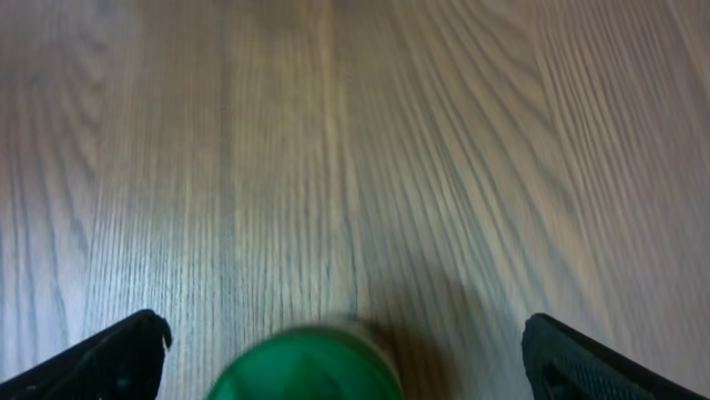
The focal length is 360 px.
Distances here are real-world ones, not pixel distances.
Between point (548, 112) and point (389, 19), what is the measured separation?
116 mm

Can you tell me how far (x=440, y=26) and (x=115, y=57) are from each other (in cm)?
22.7

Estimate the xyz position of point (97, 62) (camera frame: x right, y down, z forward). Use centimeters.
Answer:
(-18.2, -9.7, 25.4)

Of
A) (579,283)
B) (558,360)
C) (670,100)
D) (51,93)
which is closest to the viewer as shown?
(558,360)

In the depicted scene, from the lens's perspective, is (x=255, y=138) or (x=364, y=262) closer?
(x=364, y=262)

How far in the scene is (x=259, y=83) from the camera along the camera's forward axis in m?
0.234

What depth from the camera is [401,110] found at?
219 mm

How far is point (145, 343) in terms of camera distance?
81 mm

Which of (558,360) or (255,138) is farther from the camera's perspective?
(255,138)

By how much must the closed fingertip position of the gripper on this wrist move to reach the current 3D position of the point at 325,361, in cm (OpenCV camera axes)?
(-0.7, 1.2, 0.8)

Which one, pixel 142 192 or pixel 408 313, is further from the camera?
pixel 142 192

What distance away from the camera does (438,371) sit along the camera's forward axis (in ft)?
0.585

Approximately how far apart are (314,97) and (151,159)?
0.365 feet

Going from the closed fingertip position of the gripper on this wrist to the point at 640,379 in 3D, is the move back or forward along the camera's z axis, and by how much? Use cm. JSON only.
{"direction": "back", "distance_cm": 3.1}

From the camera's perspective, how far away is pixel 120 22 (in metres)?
0.262

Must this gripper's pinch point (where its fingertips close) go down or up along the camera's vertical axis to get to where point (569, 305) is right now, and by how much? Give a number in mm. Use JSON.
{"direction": "down", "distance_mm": 19}

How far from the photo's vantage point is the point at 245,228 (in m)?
0.209

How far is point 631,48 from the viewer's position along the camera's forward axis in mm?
215

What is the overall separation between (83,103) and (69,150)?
35 millimetres

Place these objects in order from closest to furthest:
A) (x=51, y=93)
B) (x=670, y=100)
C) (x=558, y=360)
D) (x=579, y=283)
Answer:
(x=558, y=360)
(x=579, y=283)
(x=670, y=100)
(x=51, y=93)

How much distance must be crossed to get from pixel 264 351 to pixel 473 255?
4.90 inches

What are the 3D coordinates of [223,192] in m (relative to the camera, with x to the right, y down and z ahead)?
(-0.077, -0.003, 0.216)

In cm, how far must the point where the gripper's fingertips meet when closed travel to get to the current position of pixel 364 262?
10.2

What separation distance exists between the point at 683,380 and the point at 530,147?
13.1cm

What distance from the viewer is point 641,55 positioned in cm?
21.3

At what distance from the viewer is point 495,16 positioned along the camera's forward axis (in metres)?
0.230

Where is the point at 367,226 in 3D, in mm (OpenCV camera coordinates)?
(9, 16, 202)
